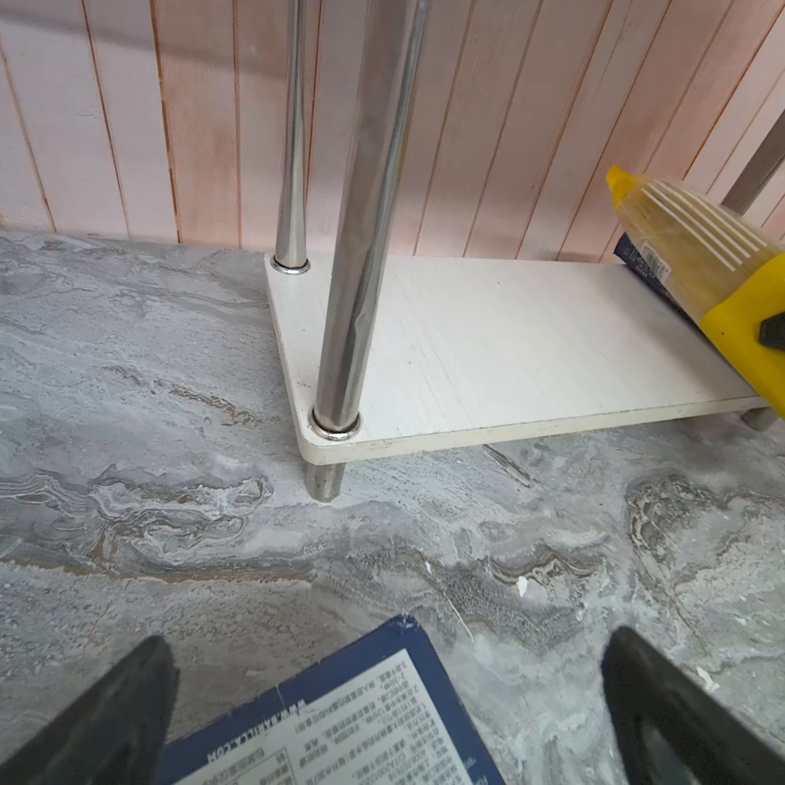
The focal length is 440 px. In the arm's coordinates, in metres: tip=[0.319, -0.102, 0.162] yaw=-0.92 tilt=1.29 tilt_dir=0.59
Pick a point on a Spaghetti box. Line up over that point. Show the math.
Spaghetti box: at (367, 721)
Spot straight below the gripper: (341, 748)
Error right in the picture ≈ 0.009 m
Error up in the picture ≈ 0.008 m
Picture right, in the arm's axes = (cos(yaw), sin(yaw)) = (cos(-0.92), sin(-0.92)) = (0.606, -0.796)
Picture up, in the arm's axes = (-sin(yaw), cos(yaw)) = (0.796, 0.606)
Move = error right * picture right + error up * picture up = 0.009 * (0.606, -0.796) + 0.008 * (0.796, 0.606) = (0.012, -0.002) m
Goal = tip + move = (0.319, -0.102) + (0.012, -0.002) = (0.331, -0.104) m
Distance to move = sqrt(0.012^2 + (-0.002)^2) = 0.012 m
Lined up before moving (within 0.02 m)? 0.012 < 0.02, so yes
